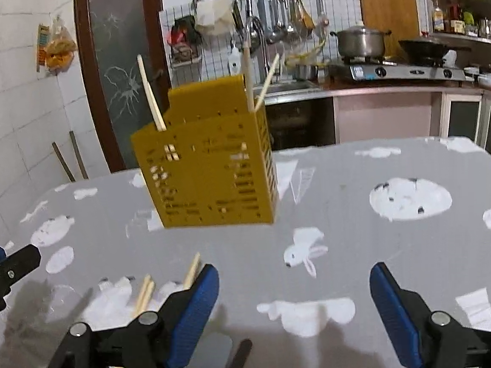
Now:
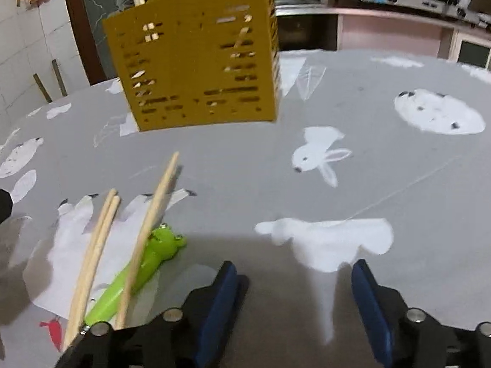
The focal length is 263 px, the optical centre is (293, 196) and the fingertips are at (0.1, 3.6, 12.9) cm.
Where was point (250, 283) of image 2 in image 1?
[252, 345]
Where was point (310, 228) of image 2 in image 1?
[296, 307]
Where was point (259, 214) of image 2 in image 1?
[258, 298]
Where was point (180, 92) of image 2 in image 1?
[197, 200]
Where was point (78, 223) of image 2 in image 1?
[120, 298]
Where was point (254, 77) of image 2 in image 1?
[253, 191]
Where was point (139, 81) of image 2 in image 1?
[164, 189]
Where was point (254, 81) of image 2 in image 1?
[254, 194]
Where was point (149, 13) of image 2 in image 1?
[169, 137]
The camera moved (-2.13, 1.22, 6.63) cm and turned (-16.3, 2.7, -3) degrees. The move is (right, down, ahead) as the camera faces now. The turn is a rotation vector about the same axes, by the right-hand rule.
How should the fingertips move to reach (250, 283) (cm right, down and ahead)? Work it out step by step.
In image 1: (252, 345)
Lens distortion: too large to triangulate
Depth by eye ≈ 12.9 cm
Right of the camera ≈ -2.2 cm
Down from the camera ≈ 4.5 cm
Offset = (right, down, depth) − fingertips = (-2.2, 4.5, 12.9) − (0.1, 3.6, 12.9) = (-2.3, 0.9, 0.0) cm
Would closing now pinch that exact spot? maybe
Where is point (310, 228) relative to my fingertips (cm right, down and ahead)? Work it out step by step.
In image 1: (296, 307)
Lens distortion: small
With the camera's turn undone = (296, 307) rotated by (16.3, -2.7, 3) degrees = (280, 226)
Shift in x = 280 − 310 = -30 px
Pixels from centre = 280 − 293 = -13 px
Depth = (focal length × move right − pixels from centre × move ahead) / shift = (263 × (-2.13) − (-13) × 6.63) / (-30) = (-560.19 − (-86.19)) / (-30) = -474 / (-30) = 15.8 cm
Right of the camera = (x − centre x) × depth / focal length = (310 − 293) × 15.8 / 263 = 1.0 cm
Down from the camera = (y − centre y) × depth / focal length = (228 − 196) × 15.8 / 263 = 1.9 cm
Offset = (right, down, depth) − fingertips = (1.0, 1.9, 15.8) − (0.1, 3.6, 12.9) = (0.9, -1.7, 2.9) cm
Would closing now pinch that exact spot? no
